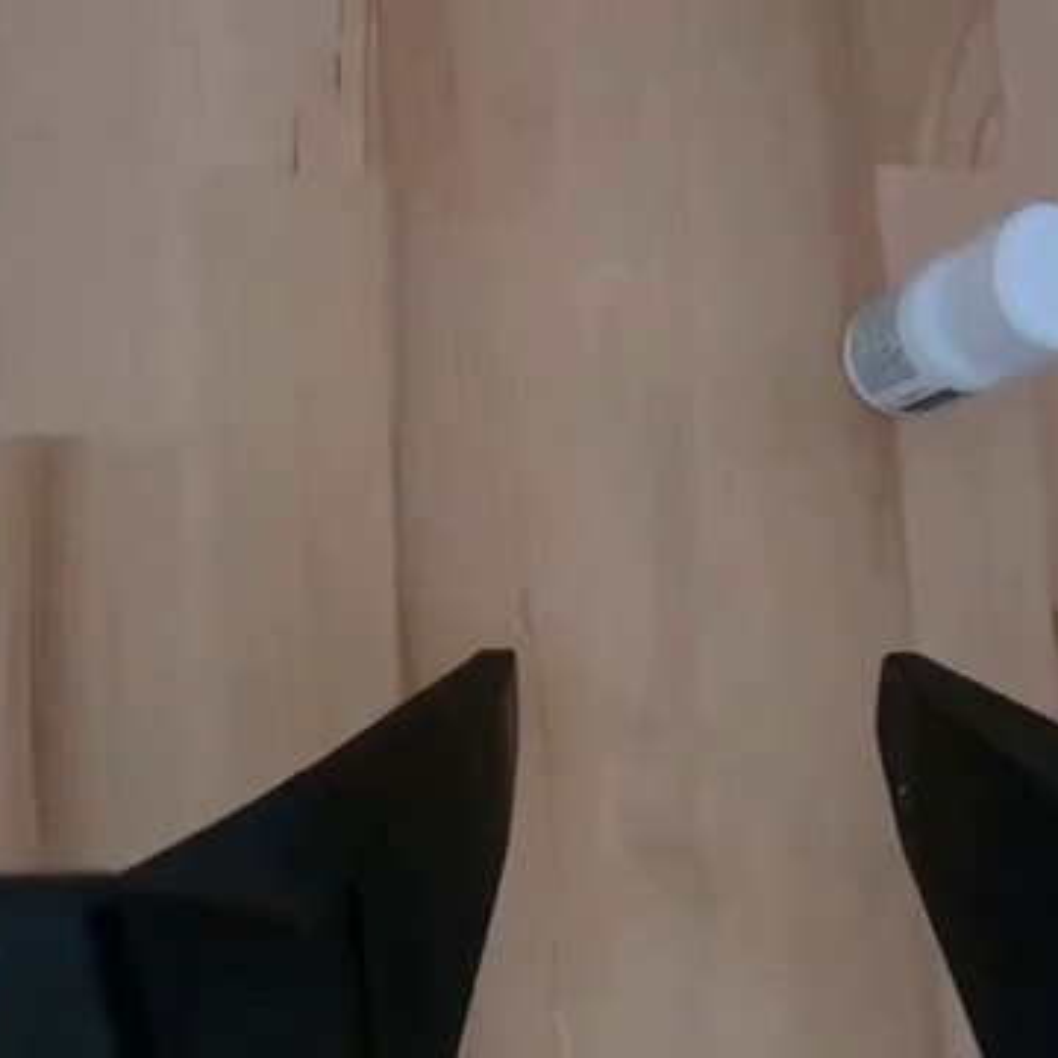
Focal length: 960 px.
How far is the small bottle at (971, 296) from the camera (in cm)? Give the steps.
True span: about 3.2 cm
Endpoints: (950, 253), (1012, 377)
Span in the image = sqrt((1012 - 950)^2 + (377 - 253)^2) = 139 px
Depth = focal length * true span / span in the image = 960 * 3.2 / 139 = 22.1 cm
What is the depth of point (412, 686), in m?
0.228
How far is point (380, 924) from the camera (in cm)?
6.2
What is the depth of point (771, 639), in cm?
25.3
